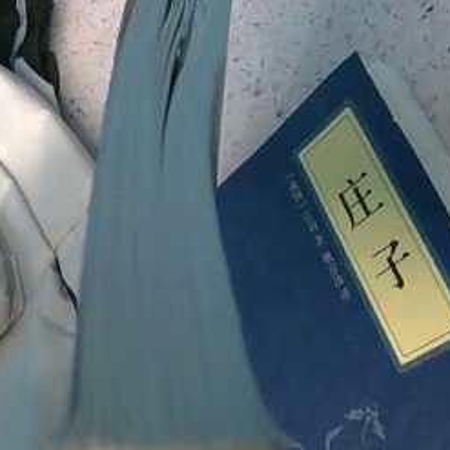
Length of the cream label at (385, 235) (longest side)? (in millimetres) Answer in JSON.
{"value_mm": 90}

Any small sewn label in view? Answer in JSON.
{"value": false}

